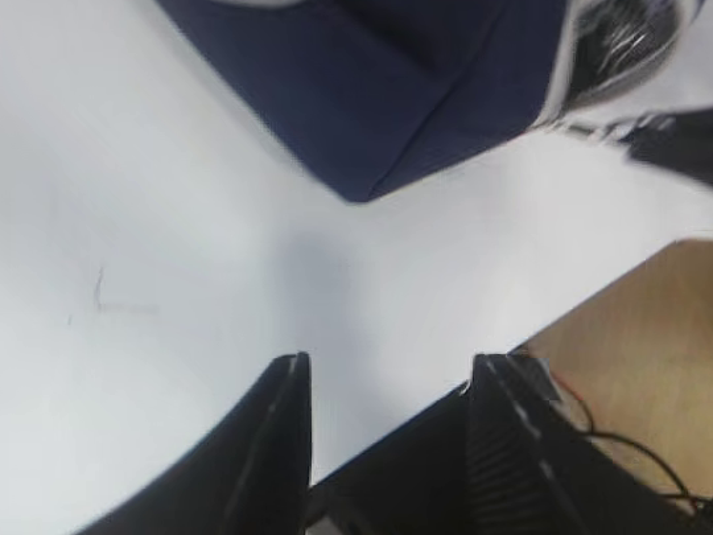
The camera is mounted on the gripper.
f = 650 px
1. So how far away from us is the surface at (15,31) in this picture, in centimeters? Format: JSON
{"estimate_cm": 32.9}
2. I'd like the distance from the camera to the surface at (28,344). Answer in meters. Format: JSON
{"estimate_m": 0.330}
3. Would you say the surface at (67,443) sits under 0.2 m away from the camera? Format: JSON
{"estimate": false}
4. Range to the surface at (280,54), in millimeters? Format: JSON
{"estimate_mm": 255}
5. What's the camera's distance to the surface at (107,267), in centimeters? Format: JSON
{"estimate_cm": 33.9}
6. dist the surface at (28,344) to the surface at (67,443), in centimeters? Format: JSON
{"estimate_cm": 5.3}
